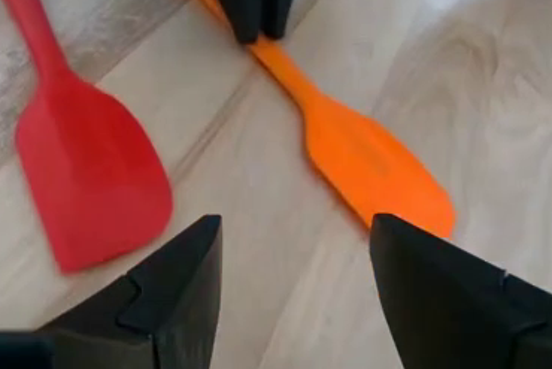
[request] Is the orange spatula at [384, 183] to the gripper's left or to its right?
[reply] Right.
[request] If the gripper were to line up with the red spatula at [99, 184], would it shift left or right?
[reply] Left.
[request] how far ahead of the gripper tips is the orange spatula at [384, 183] along its axis
[reply] 6.1 cm.
[request] Question for the scene: gripper goes 7.3 cm ahead in its facing direction — is the red spatula at [99, 184] still beyond it?
[reply] No.
